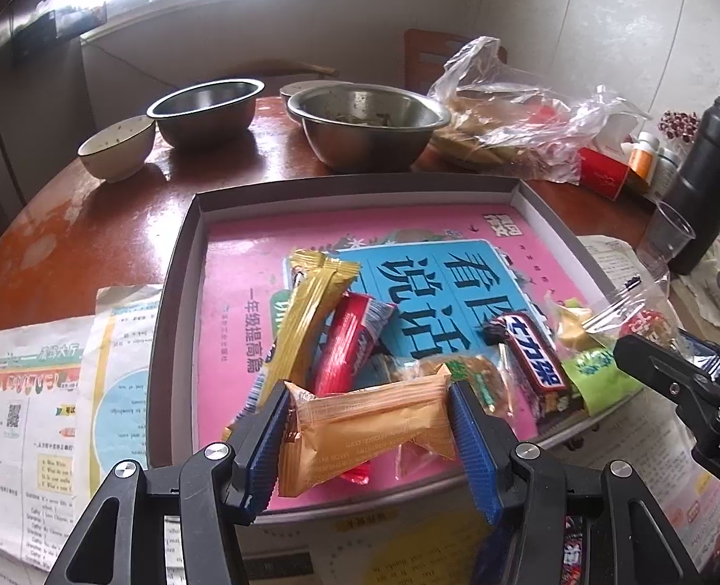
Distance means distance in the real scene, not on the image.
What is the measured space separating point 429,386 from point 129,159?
0.412 meters

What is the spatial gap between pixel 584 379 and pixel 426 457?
4.01 inches

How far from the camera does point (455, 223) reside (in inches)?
10.85

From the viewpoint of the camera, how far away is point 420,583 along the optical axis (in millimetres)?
110

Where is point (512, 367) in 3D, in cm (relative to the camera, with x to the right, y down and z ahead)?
(8.8, 4.4, 17.4)

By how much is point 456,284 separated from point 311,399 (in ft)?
0.528

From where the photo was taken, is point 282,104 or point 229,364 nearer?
point 229,364

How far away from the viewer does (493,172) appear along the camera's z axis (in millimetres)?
368

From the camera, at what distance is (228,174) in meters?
0.330

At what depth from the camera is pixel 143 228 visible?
0.263 meters

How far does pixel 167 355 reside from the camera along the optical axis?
0.152 meters

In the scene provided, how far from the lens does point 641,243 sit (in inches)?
11.69

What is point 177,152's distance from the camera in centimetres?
37.2

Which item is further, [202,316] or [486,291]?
[486,291]

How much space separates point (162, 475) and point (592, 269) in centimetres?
29.4

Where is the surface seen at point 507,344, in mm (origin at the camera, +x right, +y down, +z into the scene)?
(87, 30, 178)

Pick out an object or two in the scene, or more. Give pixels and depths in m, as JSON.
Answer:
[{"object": "orange snack packet", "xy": [366, 427], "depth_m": 0.092}]

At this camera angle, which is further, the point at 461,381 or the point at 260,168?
the point at 260,168
